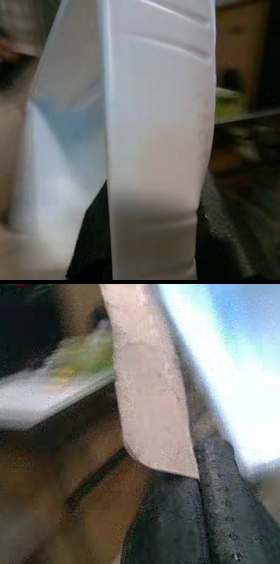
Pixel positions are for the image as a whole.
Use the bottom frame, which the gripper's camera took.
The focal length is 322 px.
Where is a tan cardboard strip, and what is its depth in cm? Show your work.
Position in the image: (145, 386)
Edges: (115, 373), (177, 363)
Apparent size = √((177 − 115)² + (373 − 363)²) = 63 px
Actual size ≈ 2.0 cm
Depth = focal length × actual size ÷ apparent size = 322 × 2.0 ÷ 63 = 10.2 cm
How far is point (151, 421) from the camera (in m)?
0.085
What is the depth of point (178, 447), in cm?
8.0
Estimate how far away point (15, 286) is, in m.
0.905
